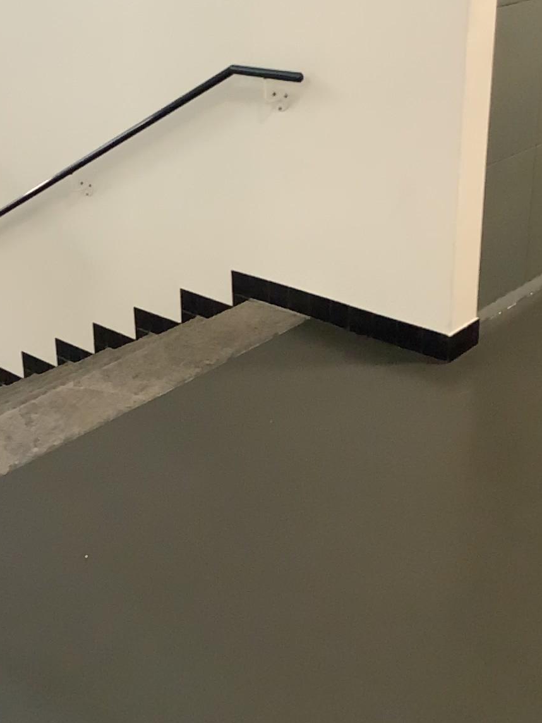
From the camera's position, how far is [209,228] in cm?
391

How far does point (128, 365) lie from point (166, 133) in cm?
105

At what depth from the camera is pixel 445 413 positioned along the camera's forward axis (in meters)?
3.04

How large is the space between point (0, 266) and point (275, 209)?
5.90ft

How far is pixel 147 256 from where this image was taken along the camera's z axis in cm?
422

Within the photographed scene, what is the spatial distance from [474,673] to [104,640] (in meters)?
0.75

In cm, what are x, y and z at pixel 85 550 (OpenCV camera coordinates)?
(-44, 45, 243)

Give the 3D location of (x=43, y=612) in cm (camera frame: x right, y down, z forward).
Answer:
(-50, 55, 223)

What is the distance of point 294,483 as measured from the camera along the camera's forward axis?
269cm

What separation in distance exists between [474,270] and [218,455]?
111 centimetres

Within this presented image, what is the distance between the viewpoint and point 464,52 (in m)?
2.93

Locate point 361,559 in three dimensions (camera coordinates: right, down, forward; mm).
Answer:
(205, 456, 2405)

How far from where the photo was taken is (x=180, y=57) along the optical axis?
12.1 ft

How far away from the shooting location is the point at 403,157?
10.5ft

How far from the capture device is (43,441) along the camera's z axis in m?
2.90

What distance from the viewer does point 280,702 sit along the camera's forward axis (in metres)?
2.01
